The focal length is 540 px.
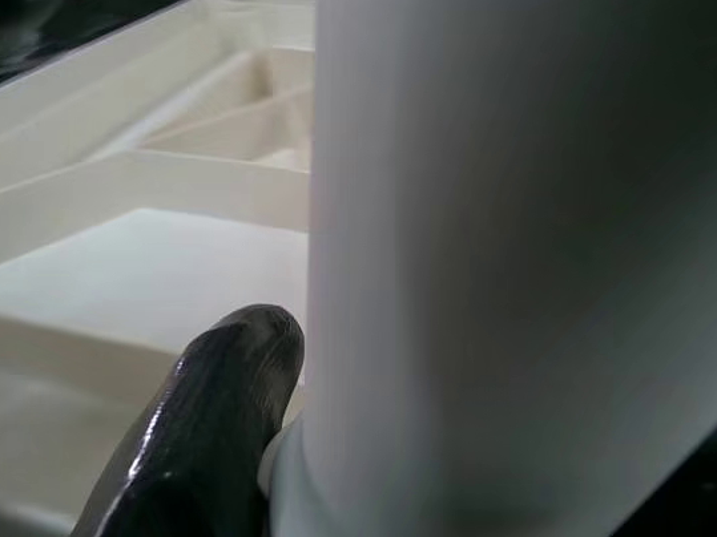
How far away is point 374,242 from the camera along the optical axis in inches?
2.00

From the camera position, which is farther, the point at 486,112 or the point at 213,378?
the point at 213,378

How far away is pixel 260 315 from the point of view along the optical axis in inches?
3.35

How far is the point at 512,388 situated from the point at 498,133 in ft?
0.08

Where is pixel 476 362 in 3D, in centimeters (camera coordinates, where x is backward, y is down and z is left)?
(-5.2, 0.9, -1.1)

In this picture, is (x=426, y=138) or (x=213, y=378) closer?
(x=426, y=138)

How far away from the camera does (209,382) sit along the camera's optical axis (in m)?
0.07

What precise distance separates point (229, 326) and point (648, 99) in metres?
0.06

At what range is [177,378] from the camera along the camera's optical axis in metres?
0.07

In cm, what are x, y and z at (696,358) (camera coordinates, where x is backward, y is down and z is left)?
(-5.4, 0.9, -3.4)

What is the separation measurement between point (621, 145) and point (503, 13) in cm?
1.4

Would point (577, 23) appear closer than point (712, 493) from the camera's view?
Yes

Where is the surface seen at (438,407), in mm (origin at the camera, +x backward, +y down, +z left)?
(-55, 14, -8)

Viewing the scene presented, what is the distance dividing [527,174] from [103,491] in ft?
0.17

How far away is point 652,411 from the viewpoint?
0.187ft

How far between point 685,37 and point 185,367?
0.06m

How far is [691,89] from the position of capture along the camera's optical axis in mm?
41

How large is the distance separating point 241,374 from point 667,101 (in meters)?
0.06

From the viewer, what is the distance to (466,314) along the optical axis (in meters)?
0.05

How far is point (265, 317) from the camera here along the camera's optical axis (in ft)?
0.28

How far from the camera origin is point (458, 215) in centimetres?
4.7
